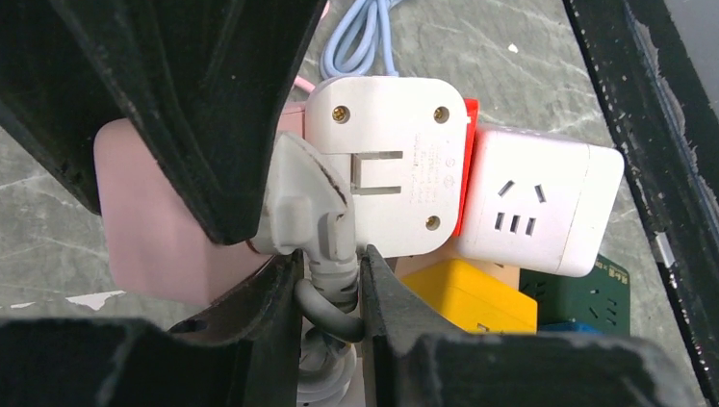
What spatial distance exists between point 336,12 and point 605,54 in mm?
264

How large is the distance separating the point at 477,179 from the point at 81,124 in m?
0.127

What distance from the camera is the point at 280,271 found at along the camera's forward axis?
111 millimetres

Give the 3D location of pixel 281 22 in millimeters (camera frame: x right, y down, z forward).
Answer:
(-15, -35, 79)

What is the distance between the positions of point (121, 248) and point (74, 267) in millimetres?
208

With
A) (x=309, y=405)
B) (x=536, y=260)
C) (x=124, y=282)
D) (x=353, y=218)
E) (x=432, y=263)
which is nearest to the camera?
(x=124, y=282)

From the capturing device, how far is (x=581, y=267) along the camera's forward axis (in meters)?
0.162

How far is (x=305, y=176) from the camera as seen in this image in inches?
4.30

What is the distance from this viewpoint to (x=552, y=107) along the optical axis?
0.370 meters

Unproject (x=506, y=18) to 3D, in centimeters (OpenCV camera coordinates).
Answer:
(13.9, -17.4, 39.0)

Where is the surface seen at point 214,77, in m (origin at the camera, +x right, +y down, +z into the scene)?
(-0.024, -0.020, 0.067)

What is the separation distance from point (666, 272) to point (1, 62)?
0.425 m

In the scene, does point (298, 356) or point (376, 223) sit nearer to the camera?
point (298, 356)

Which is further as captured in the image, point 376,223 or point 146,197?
point 376,223

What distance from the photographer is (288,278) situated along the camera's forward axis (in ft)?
0.353

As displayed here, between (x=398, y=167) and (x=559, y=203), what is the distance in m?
0.066

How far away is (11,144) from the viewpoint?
265 mm

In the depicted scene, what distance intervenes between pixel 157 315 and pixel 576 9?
457mm

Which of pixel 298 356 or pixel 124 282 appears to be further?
pixel 298 356

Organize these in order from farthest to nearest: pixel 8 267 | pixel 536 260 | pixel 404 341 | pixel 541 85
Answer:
pixel 541 85
pixel 8 267
pixel 536 260
pixel 404 341

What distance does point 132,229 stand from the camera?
8.7cm

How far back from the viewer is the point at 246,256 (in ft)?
0.349

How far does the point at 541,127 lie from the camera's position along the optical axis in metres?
0.360
